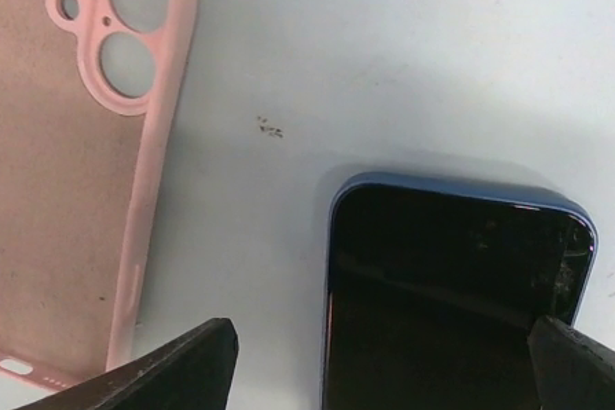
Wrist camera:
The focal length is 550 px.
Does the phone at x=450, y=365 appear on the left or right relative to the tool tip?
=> right
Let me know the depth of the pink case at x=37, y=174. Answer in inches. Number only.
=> 6.5
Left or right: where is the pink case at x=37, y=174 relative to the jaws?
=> left
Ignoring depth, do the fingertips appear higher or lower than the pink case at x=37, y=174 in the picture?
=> lower
